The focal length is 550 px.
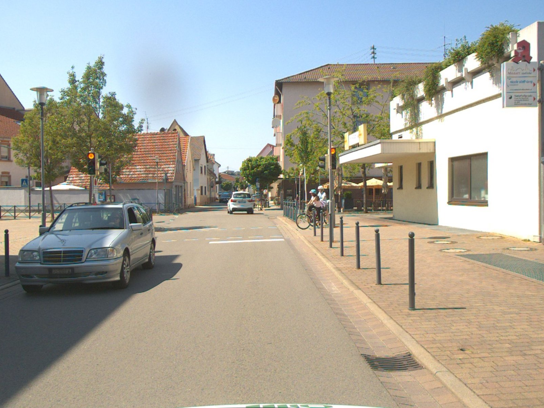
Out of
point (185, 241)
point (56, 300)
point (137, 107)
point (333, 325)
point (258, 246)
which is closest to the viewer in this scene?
point (333, 325)

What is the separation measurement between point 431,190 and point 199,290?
1445cm

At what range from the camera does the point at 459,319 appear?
6.63 m

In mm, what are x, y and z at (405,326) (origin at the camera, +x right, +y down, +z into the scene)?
(1542, 1352, 6392)

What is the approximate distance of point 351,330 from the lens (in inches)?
253

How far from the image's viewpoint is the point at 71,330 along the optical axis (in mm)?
6344

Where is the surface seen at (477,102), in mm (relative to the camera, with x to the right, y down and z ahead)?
(6444, -3024, 17345)

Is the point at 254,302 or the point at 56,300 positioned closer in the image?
the point at 254,302

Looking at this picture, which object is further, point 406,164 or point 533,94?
point 406,164

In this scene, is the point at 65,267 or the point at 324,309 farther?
the point at 65,267

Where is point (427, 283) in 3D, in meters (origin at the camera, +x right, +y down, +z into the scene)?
(2.52, 1.23, 8.99)

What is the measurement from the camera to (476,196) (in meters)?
17.6

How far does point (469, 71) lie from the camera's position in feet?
56.9

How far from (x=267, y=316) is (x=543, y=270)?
549 cm

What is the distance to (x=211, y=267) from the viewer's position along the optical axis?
1183cm

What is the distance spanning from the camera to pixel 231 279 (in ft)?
32.6

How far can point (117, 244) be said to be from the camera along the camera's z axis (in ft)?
29.8

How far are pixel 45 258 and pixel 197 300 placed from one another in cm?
271

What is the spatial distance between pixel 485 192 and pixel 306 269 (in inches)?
345

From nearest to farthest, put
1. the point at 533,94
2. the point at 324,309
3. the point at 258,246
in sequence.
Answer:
the point at 324,309 < the point at 533,94 < the point at 258,246

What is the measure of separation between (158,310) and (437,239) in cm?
1008

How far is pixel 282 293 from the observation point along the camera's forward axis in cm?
862

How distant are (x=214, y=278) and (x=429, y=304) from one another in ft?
13.8
